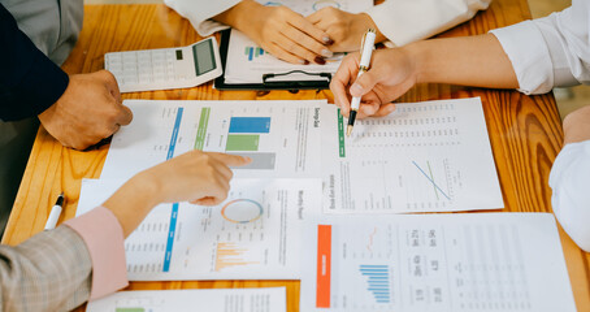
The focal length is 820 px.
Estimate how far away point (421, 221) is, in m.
0.96
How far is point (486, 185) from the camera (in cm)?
99.1
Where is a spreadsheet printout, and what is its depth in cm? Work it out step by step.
Pixel: (220, 232)
Edge pixels: (77, 213), (319, 211)
Span in the image = √((319 − 77)² + (213 − 211)²) = 242 px
Real span ≈ 28.5 cm
Distance = focal length × real span / span in the image = 820 × 28.5 / 242 = 96.6 cm
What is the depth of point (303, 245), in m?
0.95
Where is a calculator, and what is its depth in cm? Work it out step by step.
Pixel: (165, 66)
Edge pixels: (107, 69), (220, 61)
Span in the image = √((220 − 107)² + (69 − 61)²) = 113 px
Real span ≈ 16.0 cm
Distance = focal length × real span / span in the image = 820 × 16.0 / 113 = 116.1 cm
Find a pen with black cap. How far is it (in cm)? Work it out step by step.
Pixel: (361, 69)
Edge pixels: (347, 135), (372, 29)
Span in the image = √((372 − 347)² + (135 − 29)²) = 109 px
Real span ≈ 14.1 cm
Distance = focal length × real span / span in the image = 820 × 14.1 / 109 = 106.1 cm
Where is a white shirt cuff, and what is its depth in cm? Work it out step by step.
Pixel: (528, 56)
Edge pixels: (512, 25), (545, 92)
Span in the image = √((545 − 512)² + (92 − 25)²) = 75 px
Real span ≈ 9.9 cm
Distance = focal length × real span / span in the image = 820 × 9.9 / 75 = 108.2 cm
